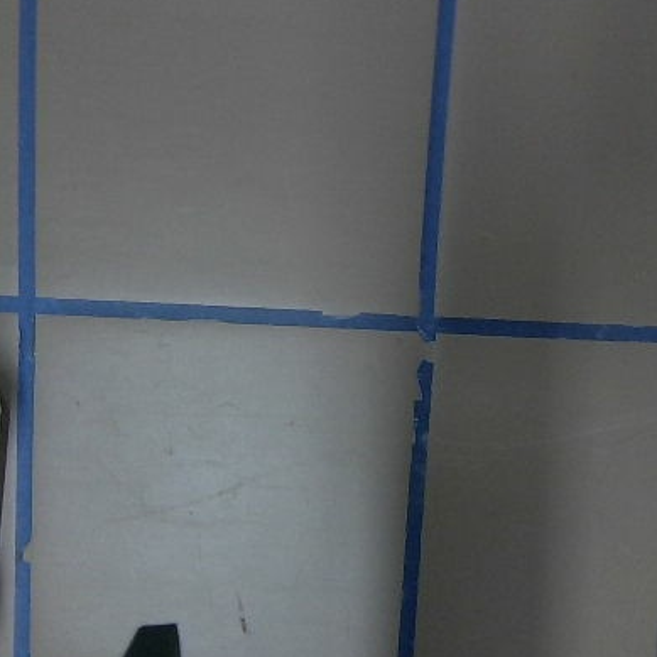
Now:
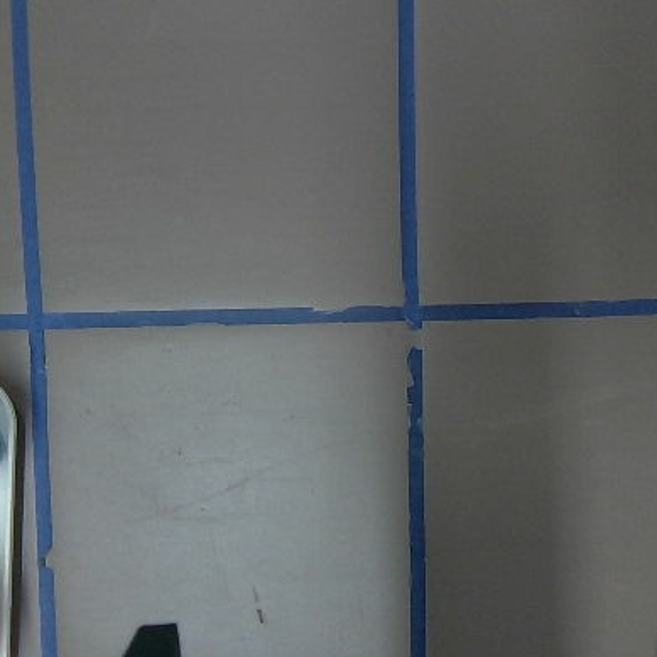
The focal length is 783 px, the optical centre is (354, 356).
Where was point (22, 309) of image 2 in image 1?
[13, 291]
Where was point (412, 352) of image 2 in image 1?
[423, 364]
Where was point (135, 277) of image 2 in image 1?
[135, 265]
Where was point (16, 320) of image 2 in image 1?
[5, 302]
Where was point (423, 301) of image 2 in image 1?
[438, 313]
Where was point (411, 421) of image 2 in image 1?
[415, 436]
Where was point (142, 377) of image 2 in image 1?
[136, 371]
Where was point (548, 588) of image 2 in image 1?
[543, 617]
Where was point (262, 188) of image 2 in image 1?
[276, 180]
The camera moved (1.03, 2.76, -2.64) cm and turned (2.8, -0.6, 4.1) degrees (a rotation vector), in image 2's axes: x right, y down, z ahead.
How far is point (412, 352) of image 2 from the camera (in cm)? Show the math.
Match in image 1: (423, 364)
Lens distortion: small
Without the rotation = (423, 364) rotated by (-2.8, 0.6, -4.1) degrees = (433, 397)
Shift in y = 397 − 352 = 45 px
Pixels from centre = 397 − 356 = 41 px
Depth = (focal length × move down − pixels from centre × move ahead) / shift = (783 × 2.76 − 41 × (-2.64)) / 45 = (2161.08 − (-108.24)) / 45 = 2269.32 / 45 = 50.4 cm
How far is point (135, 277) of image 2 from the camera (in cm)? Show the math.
Match in image 1: (135, 265)
Lens distortion: small
Without the rotation = (135, 265) rotated by (-2.8, 0.6, -4.1) degrees = (140, 319)
Shift in y = 319 − 277 = 42 px
Pixels from centre = 319 − 356 = -37 px
Depth = (focal length × move down − pixels from centre × move ahead) / shift = (783 × 2.76 − (-37) × (-2.64)) / 42 = (2161.08 − 97.68) / 42 = 2063.4 / 42 = 49.1 cm
